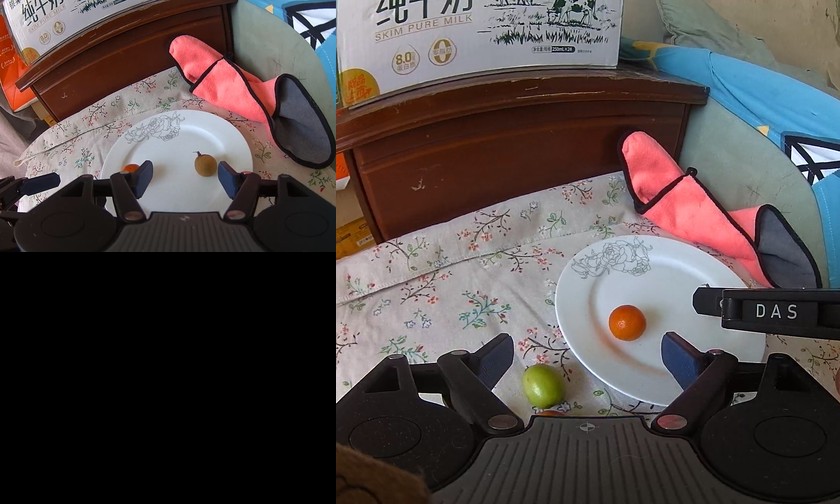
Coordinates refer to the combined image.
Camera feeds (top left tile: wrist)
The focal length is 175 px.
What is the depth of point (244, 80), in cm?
26.0
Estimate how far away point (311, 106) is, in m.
0.185
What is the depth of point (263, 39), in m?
0.243
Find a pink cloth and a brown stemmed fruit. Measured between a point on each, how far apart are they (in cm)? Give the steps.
Pink cloth: at (224, 83), depth ≈ 29.3 cm
Brown stemmed fruit: at (206, 166), depth ≈ 19.4 cm
Difference in the image plane ≈ 12.7 cm
Depth difference = 29.3 - 19.4 = 9.9 cm
Total distance = √(difference in the image plane² + depth difference²) = √(12.7² + 9.9²) = 16.1 cm
